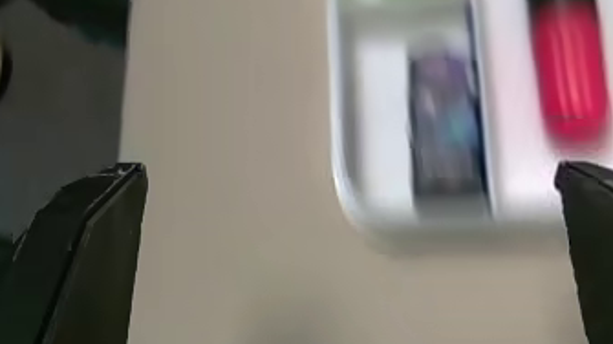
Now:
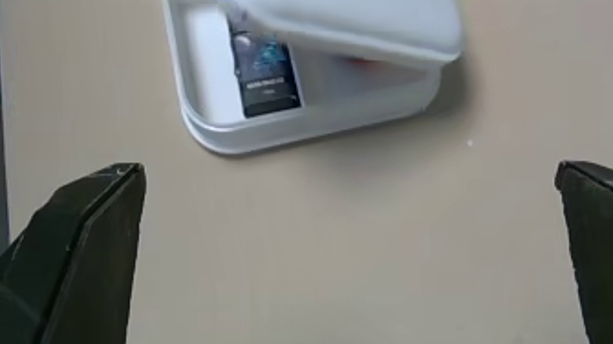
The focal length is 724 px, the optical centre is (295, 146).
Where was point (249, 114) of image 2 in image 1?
[422, 200]
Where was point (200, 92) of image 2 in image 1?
[359, 149]
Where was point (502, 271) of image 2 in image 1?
out of view
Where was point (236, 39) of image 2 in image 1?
[418, 98]
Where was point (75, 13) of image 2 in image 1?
[224, 24]
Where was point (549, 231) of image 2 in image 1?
out of view
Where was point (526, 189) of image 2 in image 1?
out of view
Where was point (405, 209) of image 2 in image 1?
out of view
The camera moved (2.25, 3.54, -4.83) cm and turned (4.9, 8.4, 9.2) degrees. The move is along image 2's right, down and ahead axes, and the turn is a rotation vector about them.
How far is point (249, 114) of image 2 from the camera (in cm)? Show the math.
In image 1: (422, 200)
Lens distortion: small
Corrected for the turn = (422, 200) rotated by (-4.9, -8.4, -9.2) degrees = (327, 249)
Disparity in y = 249 - 114 = 135 px
Pixels from centre = 249 - 146 = 103 px
Depth = (focal length * move down - pixels from centre * move ahead) / disparity = (724 * 3.54 - 103 * (-4.83)) / 135 = (2562.96 - (-497.49)) / 135 = 3060.45 / 135 = 22.7 cm
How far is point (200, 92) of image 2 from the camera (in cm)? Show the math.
In image 1: (359, 149)
Lens distortion: small
Corrected for the turn = (359, 149) rotated by (-4.9, -8.4, -9.2) degrees = (258, 209)
Disparity in y = 209 - 92 = 117 px
Pixels from centre = 209 - 146 = 63 px
Depth = (focal length * move down - pixels from centre * move ahead) / disparity = (724 * 3.54 - 63 * (-4.83)) / 117 = (2562.96 - (-304.29)) / 117 = 2867.25 / 117 = 24.5 cm
